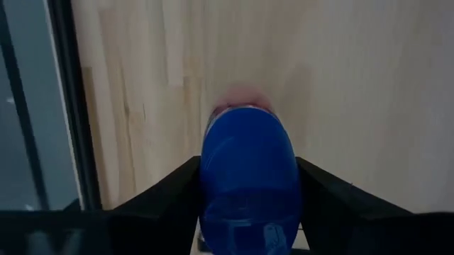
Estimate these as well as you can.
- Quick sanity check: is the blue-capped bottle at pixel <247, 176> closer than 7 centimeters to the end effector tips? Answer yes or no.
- yes
